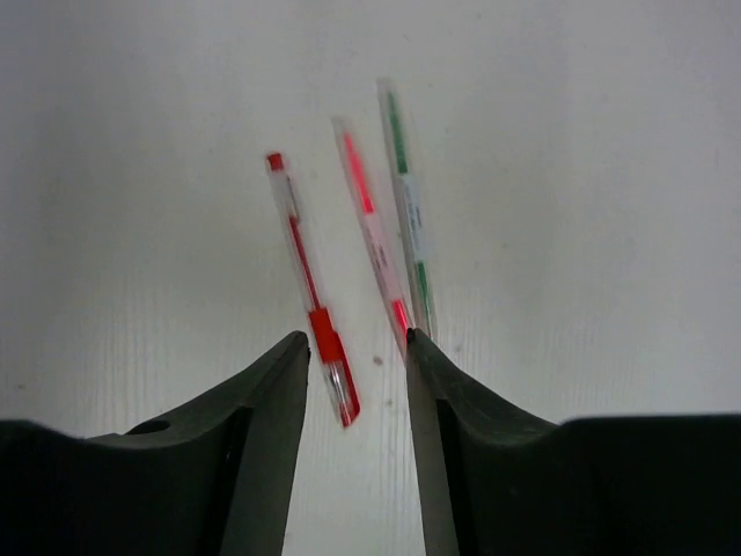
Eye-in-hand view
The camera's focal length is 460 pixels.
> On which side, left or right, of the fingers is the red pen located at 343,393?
I'd say left.
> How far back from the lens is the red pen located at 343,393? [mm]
Maybe 248 millimeters.
